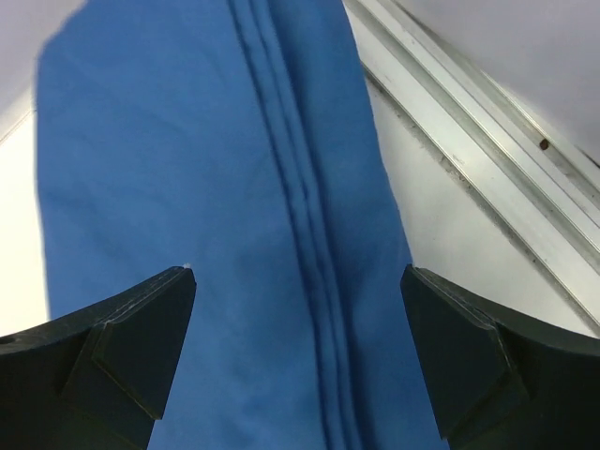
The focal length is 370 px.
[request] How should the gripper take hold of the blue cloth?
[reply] Pinch a raised fold of the fabric gently between the fingers and lift it slowly.
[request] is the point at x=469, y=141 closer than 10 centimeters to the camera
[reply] No.
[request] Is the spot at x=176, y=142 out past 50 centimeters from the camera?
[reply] No.
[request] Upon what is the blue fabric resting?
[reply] A white surface
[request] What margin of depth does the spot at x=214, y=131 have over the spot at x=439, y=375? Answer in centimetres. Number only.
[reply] 9
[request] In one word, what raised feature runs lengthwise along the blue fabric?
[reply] Seam
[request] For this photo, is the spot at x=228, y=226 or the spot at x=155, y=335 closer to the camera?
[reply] spot at x=155, y=335
